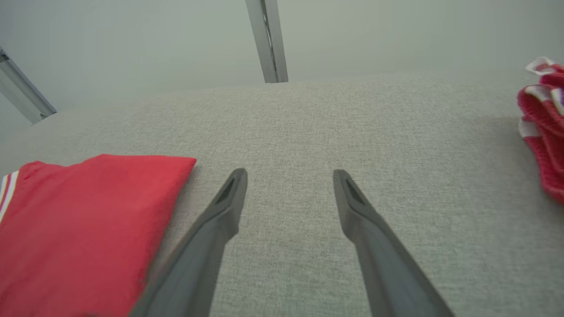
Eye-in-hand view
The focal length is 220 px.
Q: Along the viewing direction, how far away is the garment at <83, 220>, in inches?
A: I'd estimate 6.6 inches.
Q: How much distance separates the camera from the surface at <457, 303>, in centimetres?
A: That's 11.2 centimetres.
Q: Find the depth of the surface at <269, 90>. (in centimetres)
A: 35.7 centimetres, roughly.
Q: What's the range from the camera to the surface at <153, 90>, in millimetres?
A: Close to 756 millimetres.
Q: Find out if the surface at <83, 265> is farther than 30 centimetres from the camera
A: no
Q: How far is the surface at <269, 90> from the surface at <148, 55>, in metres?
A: I get 0.558 metres.
